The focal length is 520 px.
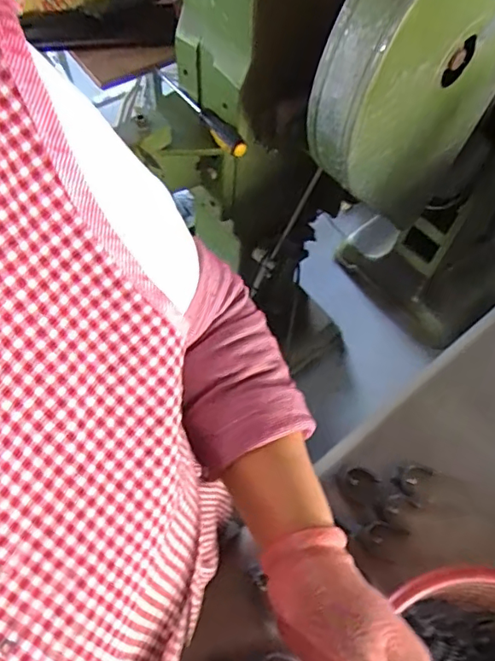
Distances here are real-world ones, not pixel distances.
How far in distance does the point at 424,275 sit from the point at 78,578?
1463 millimetres

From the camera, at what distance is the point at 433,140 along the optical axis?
830 mm

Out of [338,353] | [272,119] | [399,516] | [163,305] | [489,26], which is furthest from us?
[338,353]

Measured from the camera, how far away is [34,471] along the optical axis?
0.207 m

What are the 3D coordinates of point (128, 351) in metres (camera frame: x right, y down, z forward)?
(-0.052, 0.009, 0.227)

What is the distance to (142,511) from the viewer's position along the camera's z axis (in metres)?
0.233

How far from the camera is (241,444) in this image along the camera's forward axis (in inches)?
13.52

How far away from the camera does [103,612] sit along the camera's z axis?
224 millimetres

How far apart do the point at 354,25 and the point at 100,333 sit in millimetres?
506

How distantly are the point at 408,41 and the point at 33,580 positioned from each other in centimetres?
62.2

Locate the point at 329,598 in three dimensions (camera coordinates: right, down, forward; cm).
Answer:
(4.4, 14.4, 27.9)

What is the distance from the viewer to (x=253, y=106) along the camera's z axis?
80.9 cm

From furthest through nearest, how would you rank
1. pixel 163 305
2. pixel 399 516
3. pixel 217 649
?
pixel 399 516, pixel 217 649, pixel 163 305

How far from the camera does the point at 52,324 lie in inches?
8.24

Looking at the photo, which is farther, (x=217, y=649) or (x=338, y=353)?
(x=338, y=353)

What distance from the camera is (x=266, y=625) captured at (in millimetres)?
562

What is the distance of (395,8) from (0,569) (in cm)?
59.2

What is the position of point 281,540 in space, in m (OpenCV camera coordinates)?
(0.020, 0.126, 0.310)

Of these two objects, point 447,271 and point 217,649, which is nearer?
point 217,649

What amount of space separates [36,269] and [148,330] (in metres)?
0.053

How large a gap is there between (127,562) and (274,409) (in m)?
0.150

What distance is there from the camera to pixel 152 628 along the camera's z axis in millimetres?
270

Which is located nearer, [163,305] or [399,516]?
[163,305]
